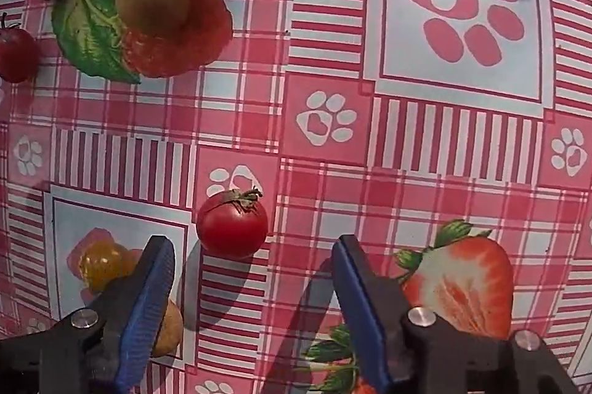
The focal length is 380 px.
**Question:** Work out how far the tan fruit near <173, 327> is from the camera's viewpoint.
**Answer:** 129 millimetres

**Question:** Work out how far the red cherry tomato near <231, 219> is from the camera's viewpoint.
**Answer:** 115 millimetres

**Question:** Does the red cherry tomato near <231, 219> measure less than 50 millimetres from side to side?
**Answer:** yes

